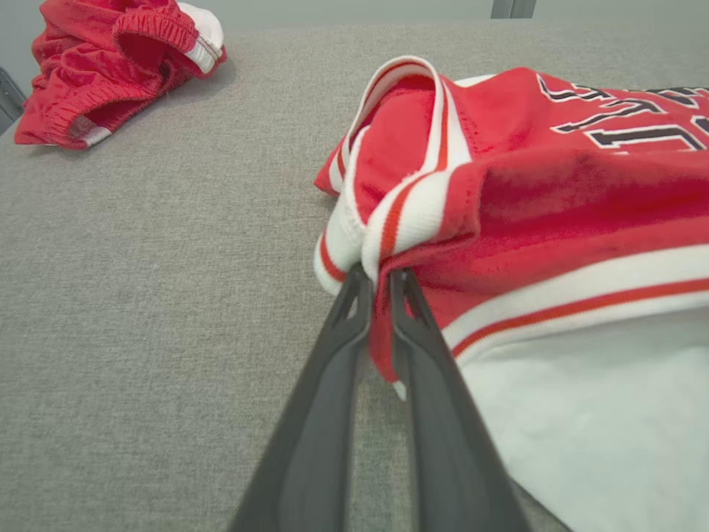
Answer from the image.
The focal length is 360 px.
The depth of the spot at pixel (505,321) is twelve centimetres.
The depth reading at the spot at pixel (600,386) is twelve centimetres.
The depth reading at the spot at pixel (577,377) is twelve centimetres.
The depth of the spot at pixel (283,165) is twenty-one centimetres.
